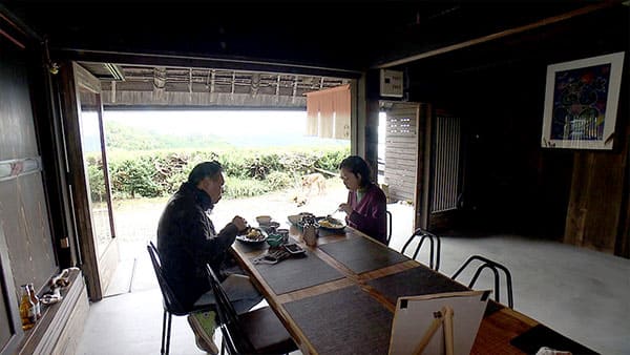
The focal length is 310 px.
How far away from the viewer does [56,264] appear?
7.27 feet

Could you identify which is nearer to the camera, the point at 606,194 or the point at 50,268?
the point at 50,268

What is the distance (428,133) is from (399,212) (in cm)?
177

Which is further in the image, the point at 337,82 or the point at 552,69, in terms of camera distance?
the point at 337,82

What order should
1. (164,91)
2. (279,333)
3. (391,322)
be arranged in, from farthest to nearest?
(164,91) → (279,333) → (391,322)

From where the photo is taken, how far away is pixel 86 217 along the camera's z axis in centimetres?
256

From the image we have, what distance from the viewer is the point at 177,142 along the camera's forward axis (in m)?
7.78

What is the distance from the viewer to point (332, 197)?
684cm

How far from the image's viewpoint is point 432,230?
14.5ft

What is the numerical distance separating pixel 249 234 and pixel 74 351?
1.36 metres

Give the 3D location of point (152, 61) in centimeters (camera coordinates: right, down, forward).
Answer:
(-130, -93, 245)

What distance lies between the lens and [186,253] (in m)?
1.71

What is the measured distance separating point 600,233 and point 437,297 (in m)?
4.26

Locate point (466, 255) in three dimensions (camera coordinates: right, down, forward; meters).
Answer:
(1.81, 0.93, 3.64)

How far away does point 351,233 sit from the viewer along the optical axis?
2.24 m

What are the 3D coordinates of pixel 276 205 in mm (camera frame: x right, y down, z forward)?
(-810, 588, 6465)

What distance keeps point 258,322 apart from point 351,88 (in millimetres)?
2562

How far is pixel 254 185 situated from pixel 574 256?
607cm

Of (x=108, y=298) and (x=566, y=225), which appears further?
(x=566, y=225)

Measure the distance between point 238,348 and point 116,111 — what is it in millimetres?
4606

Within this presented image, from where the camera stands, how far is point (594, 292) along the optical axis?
2.76 metres

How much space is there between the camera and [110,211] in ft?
12.5

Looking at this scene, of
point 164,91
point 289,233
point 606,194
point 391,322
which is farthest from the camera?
point 164,91
